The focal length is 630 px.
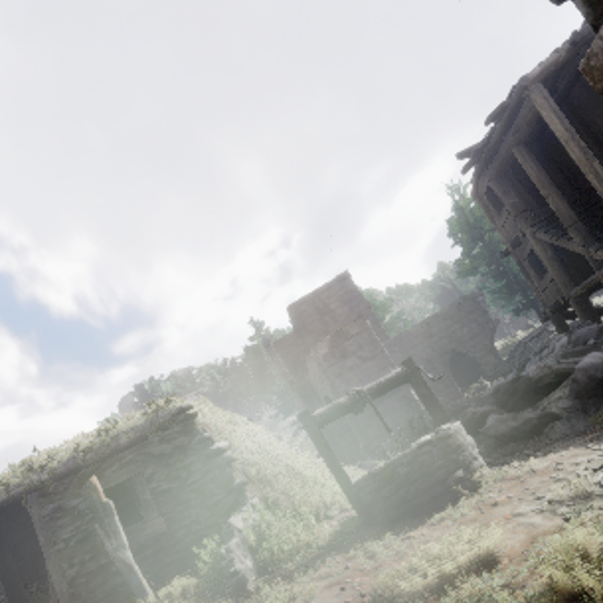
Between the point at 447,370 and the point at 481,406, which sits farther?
the point at 447,370

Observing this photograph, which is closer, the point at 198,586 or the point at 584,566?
the point at 584,566

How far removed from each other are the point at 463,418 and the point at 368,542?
516cm

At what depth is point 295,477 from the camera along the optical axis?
12798 mm

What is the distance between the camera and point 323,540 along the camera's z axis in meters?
8.96

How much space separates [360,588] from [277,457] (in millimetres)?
6868

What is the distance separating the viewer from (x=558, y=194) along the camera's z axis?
20.4 metres

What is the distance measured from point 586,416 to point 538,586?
5.99 m

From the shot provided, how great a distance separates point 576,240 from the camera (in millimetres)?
20109

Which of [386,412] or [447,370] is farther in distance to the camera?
[447,370]

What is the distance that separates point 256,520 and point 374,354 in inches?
747

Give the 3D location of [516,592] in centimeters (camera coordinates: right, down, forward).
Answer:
(170, 232, 481)

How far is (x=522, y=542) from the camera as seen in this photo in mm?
5864

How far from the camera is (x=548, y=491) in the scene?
720cm

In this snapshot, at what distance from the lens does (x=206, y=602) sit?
24.9 feet

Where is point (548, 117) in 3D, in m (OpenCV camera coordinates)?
(6.72, -4.81, 18.84)

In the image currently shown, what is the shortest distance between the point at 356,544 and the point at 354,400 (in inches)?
93.6

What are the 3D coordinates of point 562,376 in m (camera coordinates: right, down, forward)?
(4.78, 1.49, 11.87)

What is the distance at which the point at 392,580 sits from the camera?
577 centimetres

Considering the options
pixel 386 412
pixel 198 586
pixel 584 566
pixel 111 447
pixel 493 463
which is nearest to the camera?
pixel 584 566

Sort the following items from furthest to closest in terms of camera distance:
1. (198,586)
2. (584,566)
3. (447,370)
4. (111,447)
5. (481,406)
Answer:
(447,370), (481,406), (111,447), (198,586), (584,566)

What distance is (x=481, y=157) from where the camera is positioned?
899 inches

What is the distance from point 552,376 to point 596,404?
5.34 feet
